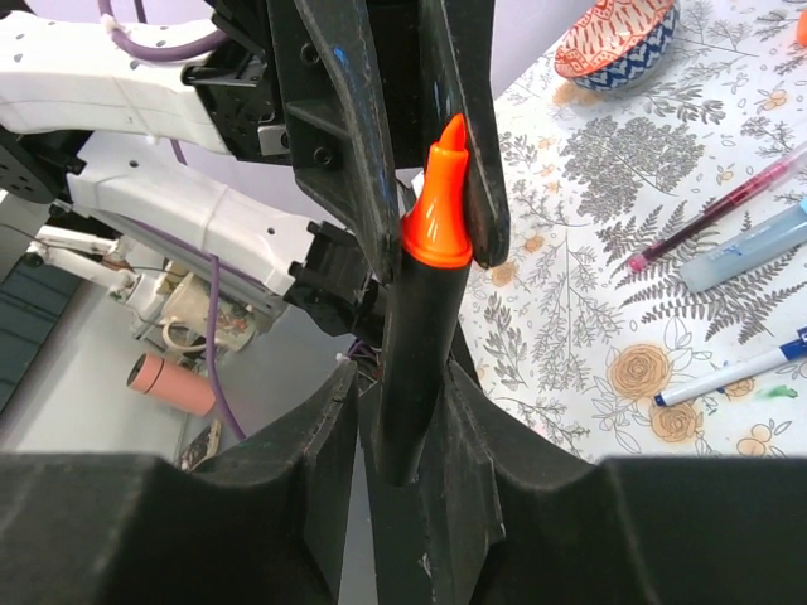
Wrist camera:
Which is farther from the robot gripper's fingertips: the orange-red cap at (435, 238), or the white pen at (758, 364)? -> white pen
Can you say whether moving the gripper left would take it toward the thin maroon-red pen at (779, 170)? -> no
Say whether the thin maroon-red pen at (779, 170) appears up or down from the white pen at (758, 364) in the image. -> up
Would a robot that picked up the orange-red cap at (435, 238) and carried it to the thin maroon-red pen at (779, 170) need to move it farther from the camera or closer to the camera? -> farther
